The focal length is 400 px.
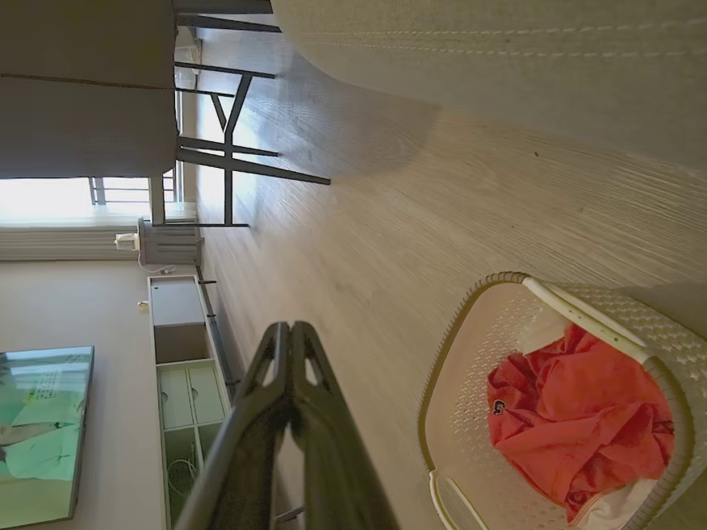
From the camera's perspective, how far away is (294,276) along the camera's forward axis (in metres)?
1.441

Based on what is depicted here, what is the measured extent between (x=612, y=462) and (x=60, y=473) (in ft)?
7.575

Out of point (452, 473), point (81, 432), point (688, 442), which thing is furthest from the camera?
point (81, 432)

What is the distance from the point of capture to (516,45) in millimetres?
183

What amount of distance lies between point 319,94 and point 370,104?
309 mm

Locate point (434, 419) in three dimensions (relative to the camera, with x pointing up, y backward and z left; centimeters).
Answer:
(-19.3, -51.8, -9.9)

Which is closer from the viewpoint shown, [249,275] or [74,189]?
[249,275]

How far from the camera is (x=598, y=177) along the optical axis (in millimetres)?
497

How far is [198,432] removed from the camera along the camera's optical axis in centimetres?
182.1

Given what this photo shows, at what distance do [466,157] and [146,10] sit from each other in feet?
2.288

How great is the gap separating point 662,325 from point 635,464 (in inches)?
4.84

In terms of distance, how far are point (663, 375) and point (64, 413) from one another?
2.637m

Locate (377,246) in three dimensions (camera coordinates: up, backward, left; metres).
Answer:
(0.042, -0.933, -0.051)

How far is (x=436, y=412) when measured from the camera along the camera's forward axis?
51.6 centimetres

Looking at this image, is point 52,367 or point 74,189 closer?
point 52,367

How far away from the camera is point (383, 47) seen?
263 mm

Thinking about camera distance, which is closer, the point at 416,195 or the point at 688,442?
the point at 688,442

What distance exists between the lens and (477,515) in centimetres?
48.6

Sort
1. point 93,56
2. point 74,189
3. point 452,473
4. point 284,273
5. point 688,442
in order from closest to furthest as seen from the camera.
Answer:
point 688,442 → point 452,473 → point 93,56 → point 284,273 → point 74,189

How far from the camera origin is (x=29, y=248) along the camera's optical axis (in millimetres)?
3250

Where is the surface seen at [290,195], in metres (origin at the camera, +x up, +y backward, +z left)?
(0.254, -1.442, 0.233)

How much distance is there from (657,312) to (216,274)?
287.9 centimetres

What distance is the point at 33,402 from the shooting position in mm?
2016
